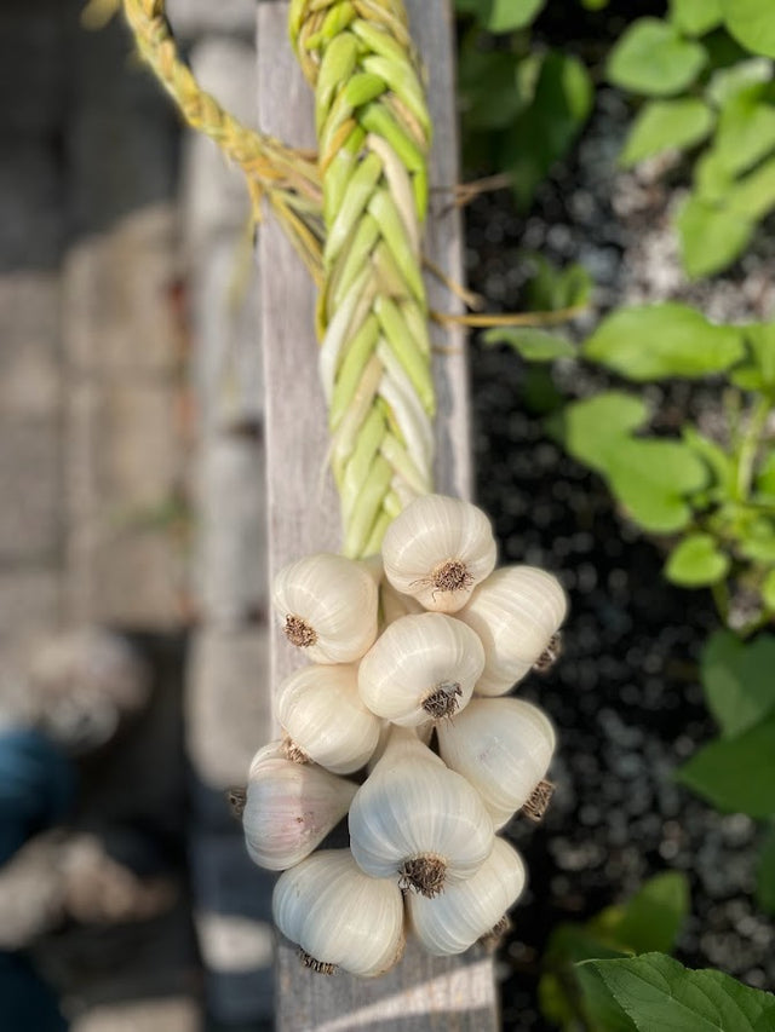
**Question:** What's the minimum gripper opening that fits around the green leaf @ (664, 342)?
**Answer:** approx. 0.043 metres

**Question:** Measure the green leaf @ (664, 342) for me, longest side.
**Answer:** approx. 0.090 metres

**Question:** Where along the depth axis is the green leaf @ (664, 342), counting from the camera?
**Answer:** approx. 0.906 metres

